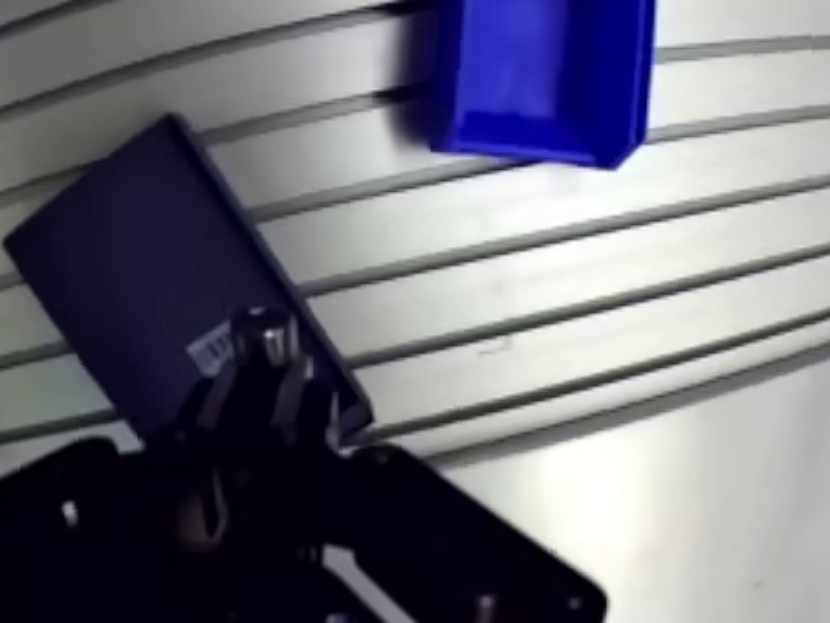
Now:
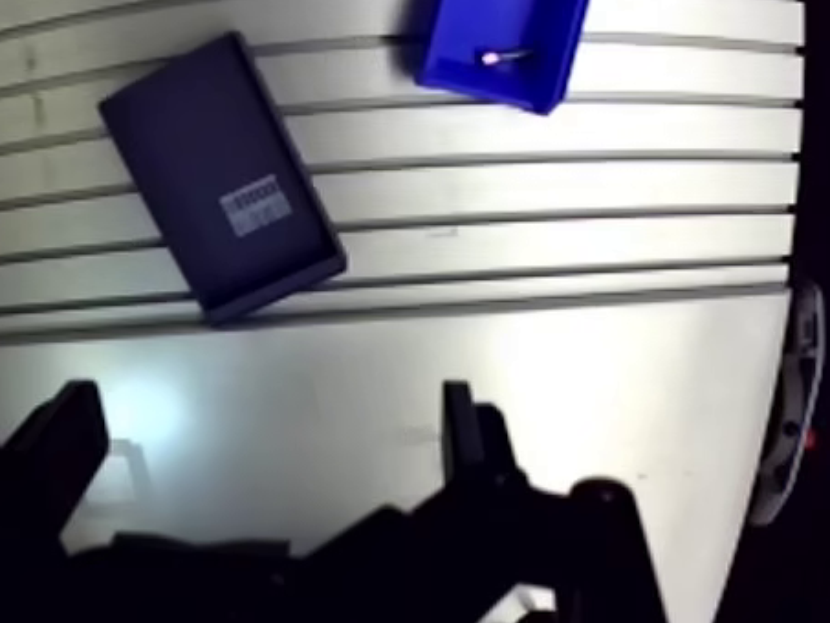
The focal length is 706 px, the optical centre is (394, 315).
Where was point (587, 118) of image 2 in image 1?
[652, 164]
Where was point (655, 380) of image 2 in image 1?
[765, 472]
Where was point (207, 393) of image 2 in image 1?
hidden
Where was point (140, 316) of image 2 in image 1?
hidden
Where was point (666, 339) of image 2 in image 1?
[773, 422]
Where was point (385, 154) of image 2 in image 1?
[404, 254]
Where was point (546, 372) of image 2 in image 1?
[642, 495]
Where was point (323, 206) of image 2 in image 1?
[328, 338]
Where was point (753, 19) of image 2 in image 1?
[813, 9]
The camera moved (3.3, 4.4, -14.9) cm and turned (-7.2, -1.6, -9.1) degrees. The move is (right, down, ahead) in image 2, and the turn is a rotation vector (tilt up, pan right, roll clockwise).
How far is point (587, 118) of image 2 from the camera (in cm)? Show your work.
Match in image 1: (652, 164)
Lens distortion: too large to triangulate
Depth ≈ 54.7 cm
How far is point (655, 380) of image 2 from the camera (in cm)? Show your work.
Match in image 1: (765, 472)
Lens distortion: too large to triangulate
Depth ≈ 62.8 cm
